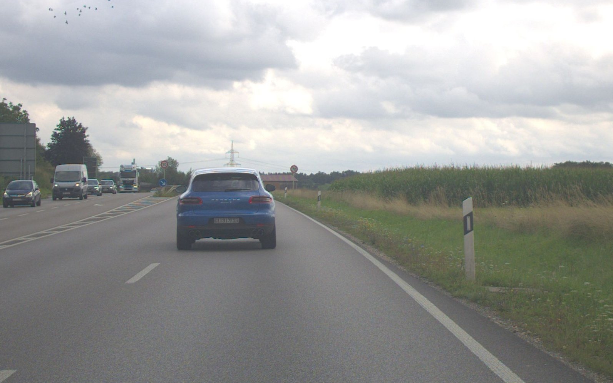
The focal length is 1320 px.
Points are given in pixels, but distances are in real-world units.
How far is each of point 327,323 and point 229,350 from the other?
183 cm

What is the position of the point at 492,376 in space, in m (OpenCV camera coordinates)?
(1.29, 1.28, 9.20)

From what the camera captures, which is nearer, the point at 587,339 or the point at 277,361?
the point at 277,361

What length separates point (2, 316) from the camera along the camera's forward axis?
44.6 ft

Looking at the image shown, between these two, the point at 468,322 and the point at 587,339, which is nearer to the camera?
the point at 587,339

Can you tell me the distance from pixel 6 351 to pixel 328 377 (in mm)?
3091

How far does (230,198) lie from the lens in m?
24.1

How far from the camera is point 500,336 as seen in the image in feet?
37.2

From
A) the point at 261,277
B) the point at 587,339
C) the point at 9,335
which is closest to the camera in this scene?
the point at 587,339

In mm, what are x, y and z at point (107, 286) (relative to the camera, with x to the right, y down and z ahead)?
(-2559, 1216, 16930)

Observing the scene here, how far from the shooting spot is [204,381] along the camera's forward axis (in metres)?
9.28

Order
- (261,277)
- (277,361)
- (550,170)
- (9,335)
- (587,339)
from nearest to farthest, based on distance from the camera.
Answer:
(277,361), (587,339), (9,335), (261,277), (550,170)

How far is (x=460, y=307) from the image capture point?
45.2 feet

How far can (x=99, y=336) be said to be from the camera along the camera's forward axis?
459 inches

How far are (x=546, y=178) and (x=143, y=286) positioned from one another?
5988 centimetres

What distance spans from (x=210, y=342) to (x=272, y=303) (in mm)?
3138

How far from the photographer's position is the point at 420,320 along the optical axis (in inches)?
501

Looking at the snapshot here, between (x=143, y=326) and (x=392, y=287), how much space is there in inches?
179

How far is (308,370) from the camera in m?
9.63

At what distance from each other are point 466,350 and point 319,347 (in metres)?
1.18

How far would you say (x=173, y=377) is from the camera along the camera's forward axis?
9440 mm

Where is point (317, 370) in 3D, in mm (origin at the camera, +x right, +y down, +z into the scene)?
(81, 1310, 9741)
